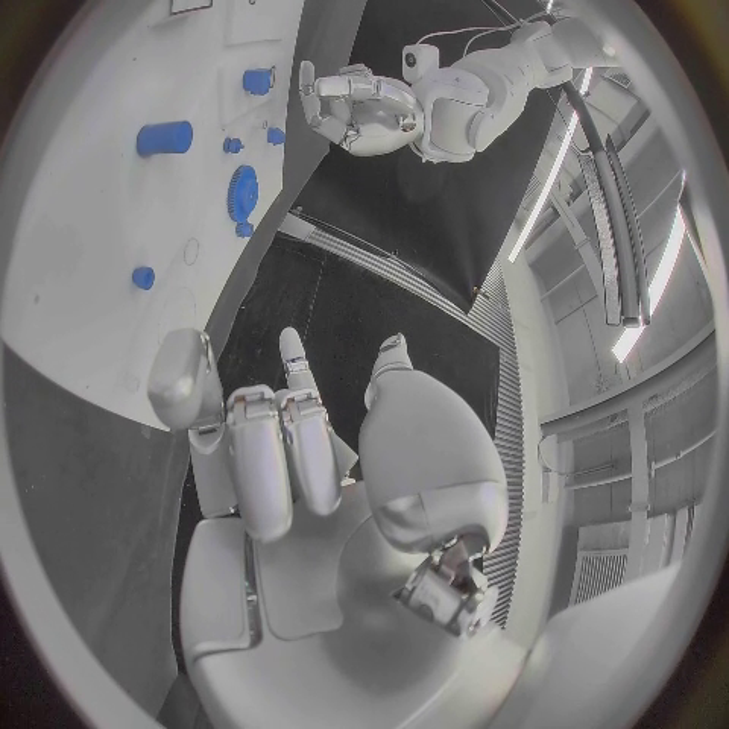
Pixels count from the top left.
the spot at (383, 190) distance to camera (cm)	88.7
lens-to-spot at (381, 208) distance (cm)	93.8
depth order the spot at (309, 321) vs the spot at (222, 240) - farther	spot at (309, 321)
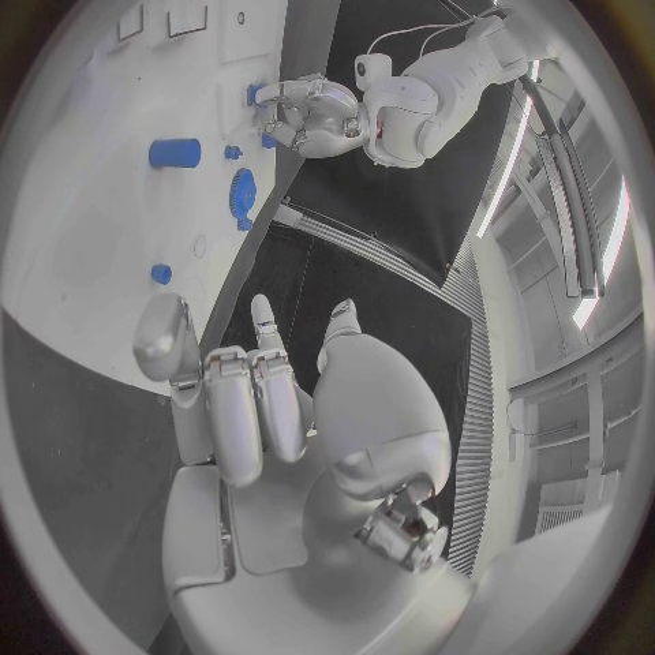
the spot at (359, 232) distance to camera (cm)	105.4
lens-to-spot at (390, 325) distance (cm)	86.2
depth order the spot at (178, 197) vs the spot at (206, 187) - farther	spot at (206, 187)
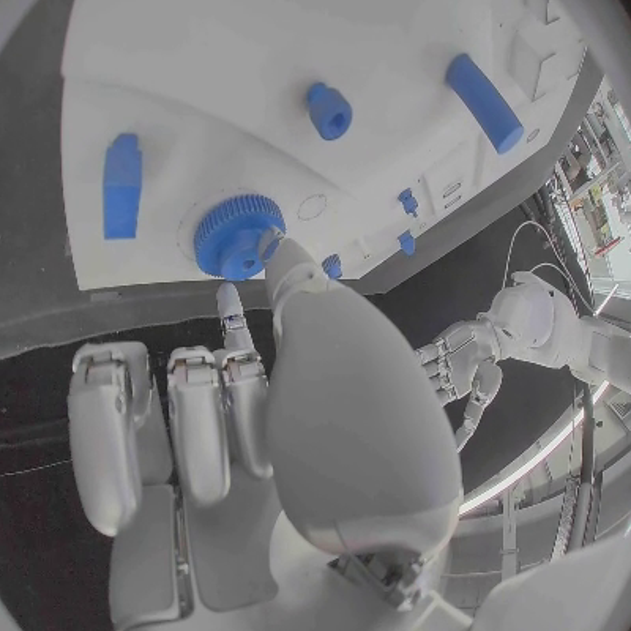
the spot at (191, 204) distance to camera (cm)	9.6
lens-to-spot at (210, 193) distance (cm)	9.7
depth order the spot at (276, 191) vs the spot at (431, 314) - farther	spot at (431, 314)
